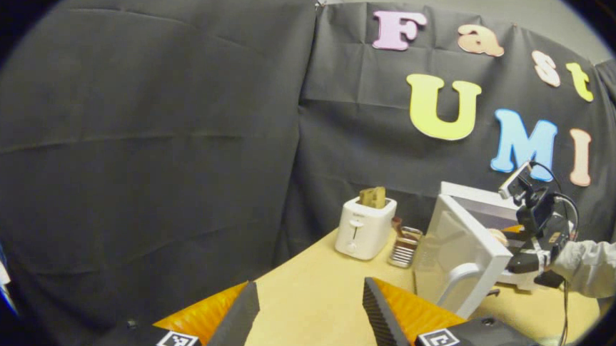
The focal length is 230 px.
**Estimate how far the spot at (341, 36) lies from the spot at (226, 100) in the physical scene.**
81.4 centimeters

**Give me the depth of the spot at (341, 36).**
105.5 centimeters

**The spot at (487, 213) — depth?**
44.5 centimeters

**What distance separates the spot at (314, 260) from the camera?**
62.2 centimeters

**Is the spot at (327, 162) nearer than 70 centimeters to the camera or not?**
No

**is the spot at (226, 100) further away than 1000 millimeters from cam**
No

